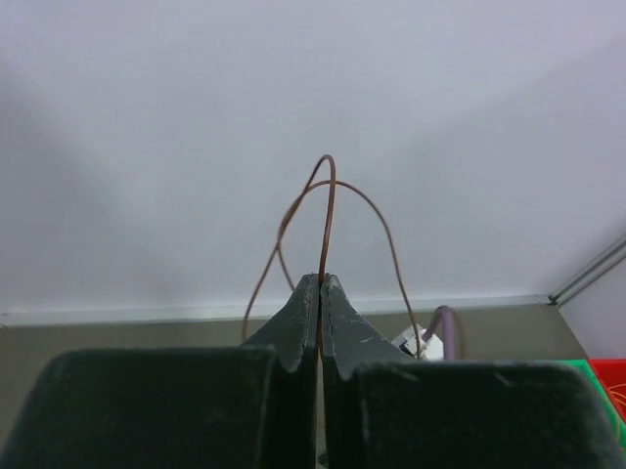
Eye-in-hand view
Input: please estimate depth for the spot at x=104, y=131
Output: 405 millimeters from the camera.
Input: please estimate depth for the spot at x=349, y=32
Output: 376 millimeters from the camera.
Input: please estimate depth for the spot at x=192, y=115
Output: 411 millimeters from the camera.
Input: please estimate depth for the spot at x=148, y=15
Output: 332 millimeters from the camera.
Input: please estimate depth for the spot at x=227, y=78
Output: 387 millimeters from the camera.
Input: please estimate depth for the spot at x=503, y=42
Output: 415 millimeters from the camera.
